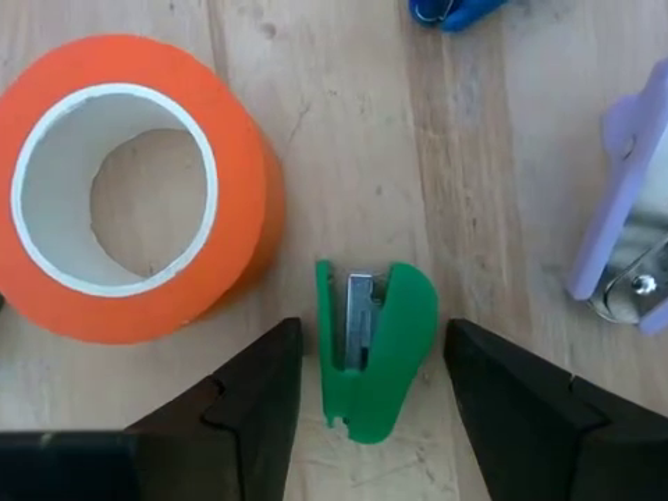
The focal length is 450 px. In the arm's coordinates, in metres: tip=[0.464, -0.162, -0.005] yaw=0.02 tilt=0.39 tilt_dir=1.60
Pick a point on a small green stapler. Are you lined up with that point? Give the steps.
Small green stapler: at (368, 345)
Spot straight below the gripper: (373, 333)
Error right in the image ≈ -0.002 m
Error up in the image ≈ -0.002 m
Image right, in the arm's axes = (cos(yaw), sin(yaw)) = (cos(0.02), sin(0.02)) = (1.000, 0.020)
Image up, in the arm's axes = (-sin(yaw), cos(yaw)) = (-0.020, 1.000)
Move = error right * image right + error up * image up = -0.002 * (1.000, 0.020) + (-0.002) * (-0.020, 1.000) = (-0.002, -0.002) m
New position = tip + move = (0.464, -0.162) + (-0.002, -0.002) = (0.462, -0.164) m
Distance to move = sqrt((-0.002)^2 + (-0.002)^2) = 0.003 m
Lined up (within 0.02 m)? 0.003 < 0.02, so yes
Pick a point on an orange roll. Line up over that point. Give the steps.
Orange roll: at (121, 188)
Spot straight below the gripper: (373, 333)
Error right in the image ≈ -0.060 m
Error up in the image ≈ 0.035 m
Image right, in the arm's axes = (cos(yaw), sin(yaw)) = (cos(0.02), sin(0.02)) = (1.000, 0.020)
Image up, in the arm's axes = (-sin(yaw), cos(yaw)) = (-0.020, 1.000)
Move = error right * image right + error up * image up = -0.060 * (1.000, 0.020) + 0.035 * (-0.020, 1.000) = (-0.061, 0.034) m
New position = tip + move = (0.464, -0.162) + (-0.061, 0.034) = (0.403, -0.128) m
Distance to move = sqrt((-0.061)^2 + 0.034^2) = 0.070 m
Lined up to begin with (within 0.02 m)? 0.070 >= 0.02, so no
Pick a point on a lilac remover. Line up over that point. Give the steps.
Lilac remover: at (636, 170)
Spot straight below the gripper: (373, 333)
Error right in the image ≈ 0.052 m
Error up in the image ≈ 0.035 m
Image right, in the arm's axes = (cos(yaw), sin(yaw)) = (cos(0.02), sin(0.02)) = (1.000, 0.020)
Image up, in the arm's axes = (-sin(yaw), cos(yaw)) = (-0.020, 1.000)
Move = error right * image right + error up * image up = 0.052 * (1.000, 0.020) + 0.035 * (-0.020, 1.000) = (0.051, 0.036) m
New position = tip + move = (0.464, -0.162) + (0.051, 0.036) = (0.515, -0.126) m
Distance to move = sqrt(0.051^2 + 0.036^2) = 0.062 m
Lined up to begin with (within 0.02 m)? 0.062 >= 0.02, so no
